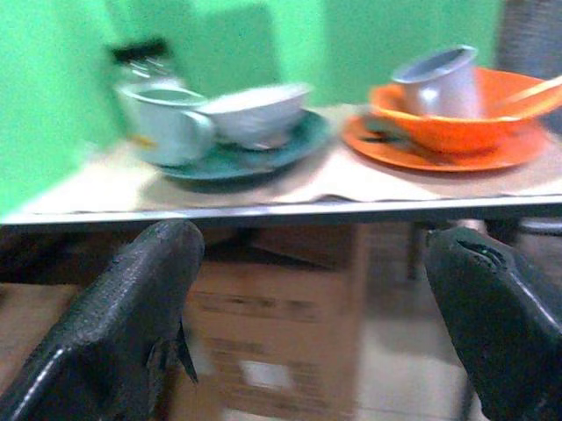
Under 0.1 m from the camera, the spot at column 511, row 189?
[A] Yes
[B] No

B

Tell me the distance between the camera and the spot at column 356, row 397.
[A] 1.655 m
[B] 0.352 m
[C] 0.763 m
[D] 3.588 m

C

The spot at column 124, row 187 — depth?
[A] 0.445 m
[B] 0.233 m

A

How far into the scene is the spot at column 436, row 247, counting from the camera?
[A] 0.295 m
[B] 0.092 m
[C] 0.200 m
[D] 0.136 m

B

